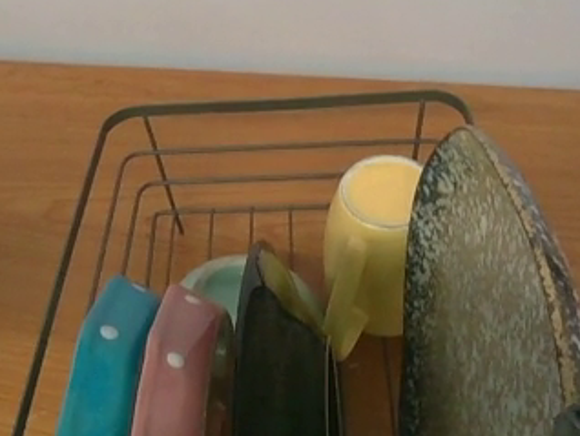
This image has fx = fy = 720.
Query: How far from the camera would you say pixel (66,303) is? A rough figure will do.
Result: 0.53m
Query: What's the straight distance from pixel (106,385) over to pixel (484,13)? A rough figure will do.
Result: 0.48m
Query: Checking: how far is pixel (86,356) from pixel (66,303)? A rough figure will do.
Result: 0.27m
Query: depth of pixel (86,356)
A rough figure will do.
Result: 0.28m
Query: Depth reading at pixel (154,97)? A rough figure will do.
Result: 0.69m
